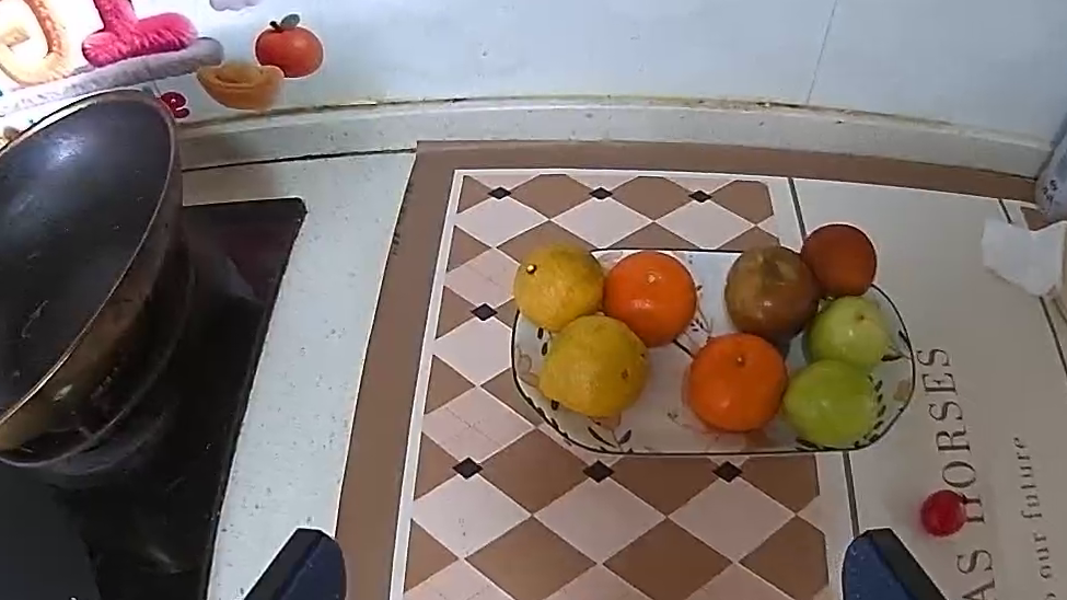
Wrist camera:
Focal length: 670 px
What width must the gripper clear to close on the yellow lemon near (594, 369)? Use inches.
=> 2.4 inches.
I need the actual distance from the gas stove near (90, 547) to the patterned oval plate near (661, 424), not the on-screen one. Use inches.
=> 16.8 inches.
What distance separates the patterned oval plate near (661, 424) from the camera? Use inches.
=> 17.0 inches.
